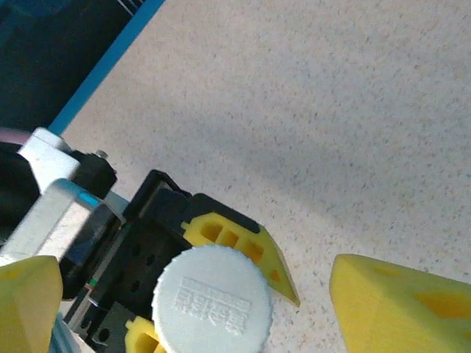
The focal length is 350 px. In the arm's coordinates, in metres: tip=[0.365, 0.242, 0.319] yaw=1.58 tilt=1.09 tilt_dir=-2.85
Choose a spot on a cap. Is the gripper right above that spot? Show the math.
Cap: at (212, 300)
Going straight down, the gripper lands at: (241, 290)
Offset right in the picture: about -0.010 m
Offset up in the picture: about -0.003 m
Picture right, in the arm's axes = (cos(yaw), sin(yaw)) = (cos(1.58), sin(1.58)) = (-0.009, 1.000)
Picture up, in the arm's axes = (-sin(yaw), cos(yaw)) = (-1.000, -0.009)
Move = offset right * picture right + offset up * picture up = -0.010 * (-0.009, 1.000) + (-0.003) * (-1.000, -0.009) = (0.003, -0.010) m
Goal = tip + move = (0.365, 0.242) + (0.003, -0.010) = (0.368, 0.232) m
Length of the move = sqrt(0.003^2 + (-0.010)^2) = 0.010 m
Lined up (within 0.02 m)? 0.010 < 0.02, so yes
